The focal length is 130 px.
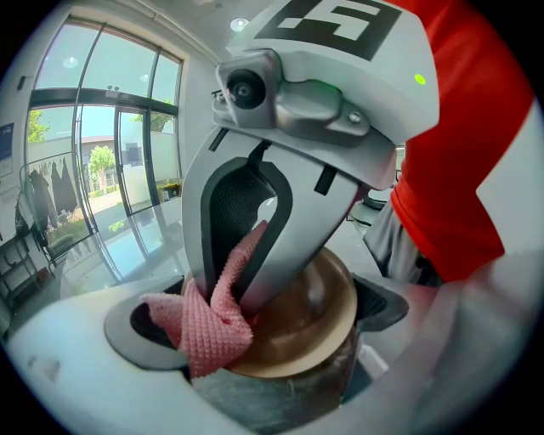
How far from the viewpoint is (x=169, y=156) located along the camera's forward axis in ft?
9.387

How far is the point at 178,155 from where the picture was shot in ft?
10.343

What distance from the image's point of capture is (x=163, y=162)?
272.0cm

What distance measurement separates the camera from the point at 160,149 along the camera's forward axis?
2.539m

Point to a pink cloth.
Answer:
(207,331)

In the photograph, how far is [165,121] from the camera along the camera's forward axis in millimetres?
2432

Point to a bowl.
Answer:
[314,313]

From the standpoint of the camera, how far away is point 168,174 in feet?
9.629
